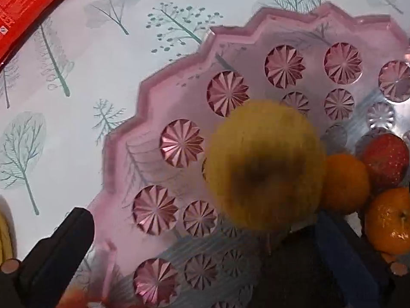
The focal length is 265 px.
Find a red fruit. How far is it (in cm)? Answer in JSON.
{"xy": [386, 161], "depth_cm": 13.5}
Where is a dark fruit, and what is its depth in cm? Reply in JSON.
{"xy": [294, 296], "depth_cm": 10.8}
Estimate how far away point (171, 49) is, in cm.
24.5
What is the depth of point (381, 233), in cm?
12.4
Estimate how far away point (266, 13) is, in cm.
15.1
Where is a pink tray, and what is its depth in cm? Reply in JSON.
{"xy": [160, 86], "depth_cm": 14.8}
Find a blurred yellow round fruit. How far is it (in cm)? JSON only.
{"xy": [266, 165], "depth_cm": 11.7}
